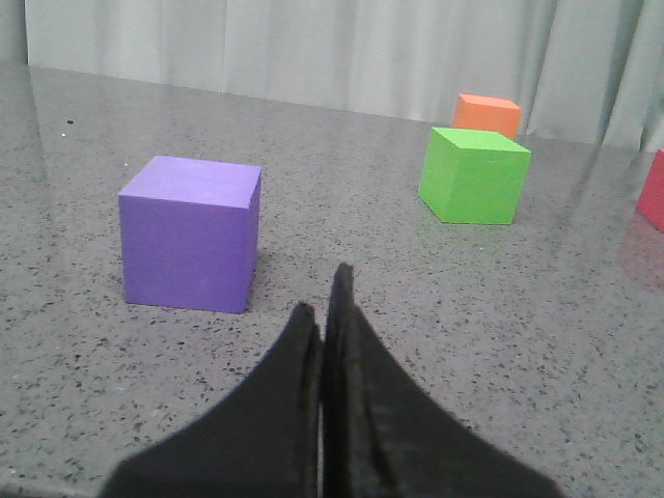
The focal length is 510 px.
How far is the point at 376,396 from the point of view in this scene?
0.078 meters

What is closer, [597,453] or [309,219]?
[597,453]

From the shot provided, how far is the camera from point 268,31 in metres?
0.710

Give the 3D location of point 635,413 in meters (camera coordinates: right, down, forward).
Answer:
(0.136, 0.084, 0.230)

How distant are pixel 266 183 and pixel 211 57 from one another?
1.235ft

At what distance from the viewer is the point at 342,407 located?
0.285 feet

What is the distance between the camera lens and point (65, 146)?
45.7 cm

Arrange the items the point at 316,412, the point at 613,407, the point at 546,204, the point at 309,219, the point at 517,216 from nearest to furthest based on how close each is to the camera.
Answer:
the point at 316,412
the point at 613,407
the point at 309,219
the point at 517,216
the point at 546,204

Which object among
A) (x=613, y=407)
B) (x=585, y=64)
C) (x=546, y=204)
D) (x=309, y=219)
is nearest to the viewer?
(x=613, y=407)

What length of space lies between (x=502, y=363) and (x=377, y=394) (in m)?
0.192

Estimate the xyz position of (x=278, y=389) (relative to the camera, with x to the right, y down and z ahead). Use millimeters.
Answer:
(-9, 26, 81)

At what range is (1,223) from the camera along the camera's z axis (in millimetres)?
318

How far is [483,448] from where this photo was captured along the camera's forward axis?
2.63 inches

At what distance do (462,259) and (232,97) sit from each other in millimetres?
496

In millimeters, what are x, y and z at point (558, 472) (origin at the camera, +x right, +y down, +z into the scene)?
(86, 94, 195)

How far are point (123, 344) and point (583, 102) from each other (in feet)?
2.259

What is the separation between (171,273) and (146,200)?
0.039 metres

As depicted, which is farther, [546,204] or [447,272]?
[546,204]

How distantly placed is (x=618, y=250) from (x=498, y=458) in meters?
0.386

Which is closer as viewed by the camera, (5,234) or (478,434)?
(478,434)

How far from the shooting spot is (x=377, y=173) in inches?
19.53

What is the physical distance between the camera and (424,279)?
317 mm

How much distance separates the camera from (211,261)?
0.248m
